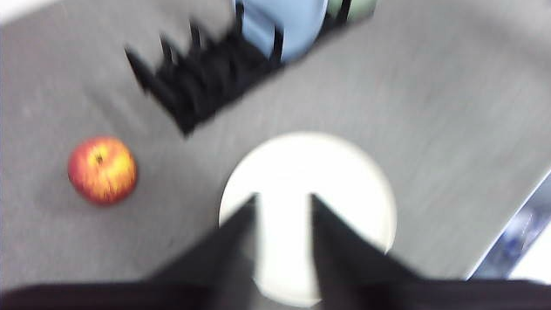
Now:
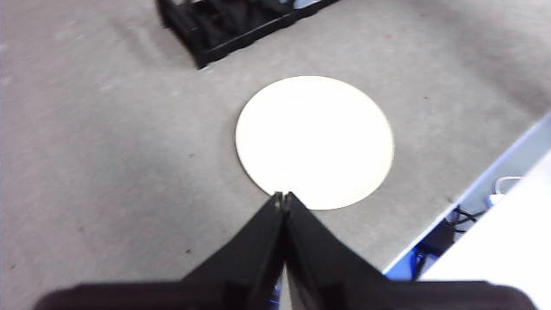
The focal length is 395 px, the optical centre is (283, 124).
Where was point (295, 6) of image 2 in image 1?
[282, 60]
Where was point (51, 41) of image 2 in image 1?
[19, 118]
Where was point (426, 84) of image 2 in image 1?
[424, 134]
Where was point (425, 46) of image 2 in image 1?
[420, 91]
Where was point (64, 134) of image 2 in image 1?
[34, 228]
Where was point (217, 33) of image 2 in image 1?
[200, 96]
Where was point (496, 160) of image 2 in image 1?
[506, 219]
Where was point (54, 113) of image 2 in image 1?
[23, 203]
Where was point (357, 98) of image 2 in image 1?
[351, 157]
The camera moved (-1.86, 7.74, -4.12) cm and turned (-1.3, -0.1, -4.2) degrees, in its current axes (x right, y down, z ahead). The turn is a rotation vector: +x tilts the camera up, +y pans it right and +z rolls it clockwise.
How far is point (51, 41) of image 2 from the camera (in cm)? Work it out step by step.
Match in image 1: (19, 118)
Lens distortion: small
With the camera's turn undone = (19, 118) rotated by (1.3, 0.1, 4.2) degrees = (21, 90)
Shift in y = 90 - 41 = 49 px
Pixels from centre = 90 - 124 = -34 px
Depth = (focal length * move down - pixels from centre * move ahead) / shift = (395 * 7.74 - (-34) * (-4.12)) / 49 = (3057.3 - 140.08) / 49 = 2917.22 / 49 = 59.5 cm
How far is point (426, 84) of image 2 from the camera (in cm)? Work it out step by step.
Match in image 1: (424, 134)
Lens distortion: small
With the camera's turn undone = (424, 134) rotated by (1.3, 0.1, 4.2) degrees = (424, 135)
Shift in y = 135 - 84 = 51 px
Pixels from centre = 135 - 124 = 11 px
Depth = (focal length * move down - pixels from centre * move ahead) / shift = (395 * 7.74 - 11 * (-4.12)) / 51 = (3057.3 - (-45.32)) / 51 = 3102.62 / 51 = 60.8 cm
